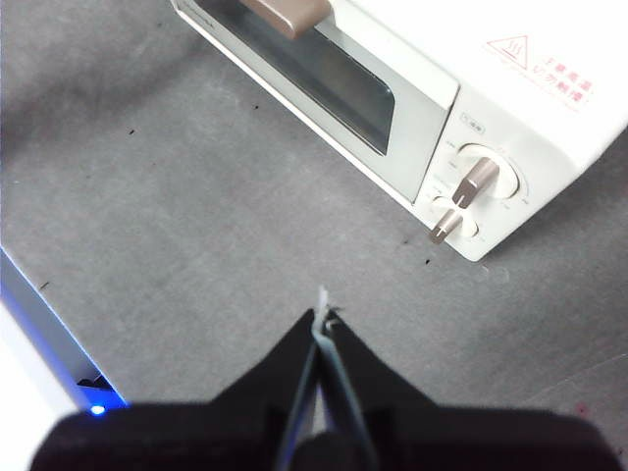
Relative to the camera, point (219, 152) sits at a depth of 41 cm.
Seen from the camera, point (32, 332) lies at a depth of 37 cm.
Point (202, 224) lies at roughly 39 cm from the camera.
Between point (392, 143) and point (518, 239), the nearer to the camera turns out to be point (392, 143).
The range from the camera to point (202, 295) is 37 cm.
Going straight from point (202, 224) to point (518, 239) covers 27 cm.
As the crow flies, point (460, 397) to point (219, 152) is 29 cm.
